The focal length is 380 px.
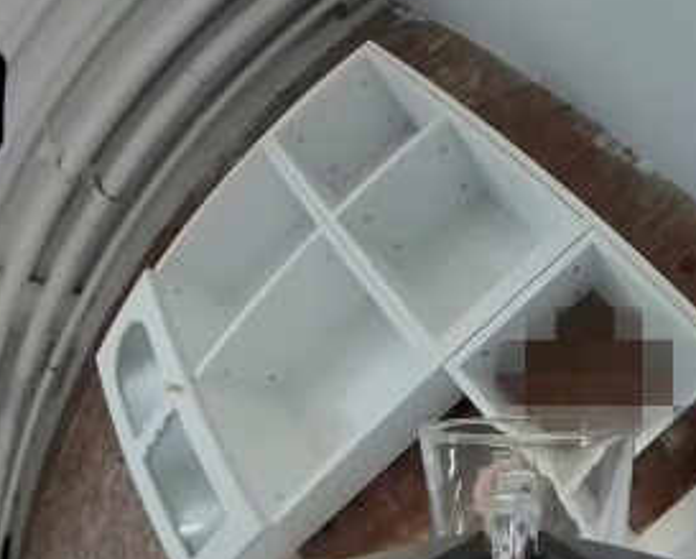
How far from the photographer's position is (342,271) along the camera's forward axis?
31.89 inches

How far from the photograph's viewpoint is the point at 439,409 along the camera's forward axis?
2.238 feet

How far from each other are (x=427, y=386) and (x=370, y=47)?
0.731 m

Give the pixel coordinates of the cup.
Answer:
[523,460]

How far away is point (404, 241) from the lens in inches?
32.94

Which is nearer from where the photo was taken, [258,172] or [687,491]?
[687,491]

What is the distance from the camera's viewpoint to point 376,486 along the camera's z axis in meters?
0.842

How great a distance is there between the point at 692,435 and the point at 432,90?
0.840 metres

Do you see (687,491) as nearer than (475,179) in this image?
Yes

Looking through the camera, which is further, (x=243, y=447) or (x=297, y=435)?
(x=297, y=435)

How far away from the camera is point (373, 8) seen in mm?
1448

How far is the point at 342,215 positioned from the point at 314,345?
35.4 cm

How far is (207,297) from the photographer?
109.1 centimetres

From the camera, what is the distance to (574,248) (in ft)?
1.498

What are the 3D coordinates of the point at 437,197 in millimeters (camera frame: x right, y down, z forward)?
(175, -171, 788)

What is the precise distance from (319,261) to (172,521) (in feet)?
1.997

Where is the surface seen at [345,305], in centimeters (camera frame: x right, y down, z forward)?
(-0.7, 5.6, 89.0)

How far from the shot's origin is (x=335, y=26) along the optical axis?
5.017 ft
